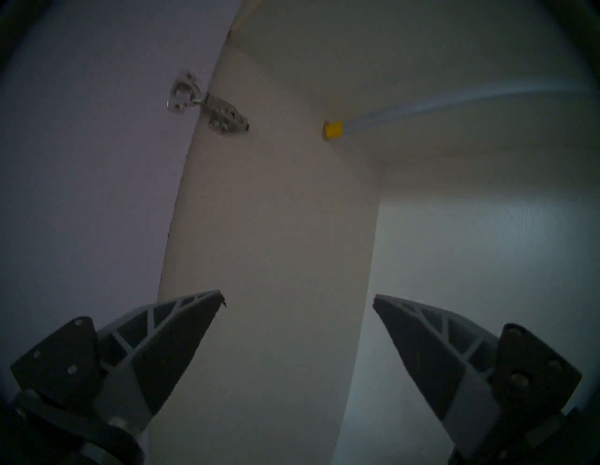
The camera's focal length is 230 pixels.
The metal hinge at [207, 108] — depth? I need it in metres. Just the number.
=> 0.29
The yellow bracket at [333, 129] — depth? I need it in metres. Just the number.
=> 0.44
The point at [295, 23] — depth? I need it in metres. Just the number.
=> 0.27
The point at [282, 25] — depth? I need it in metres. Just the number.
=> 0.27
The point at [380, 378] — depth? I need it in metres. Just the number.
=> 0.54
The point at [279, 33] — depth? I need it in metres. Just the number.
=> 0.29
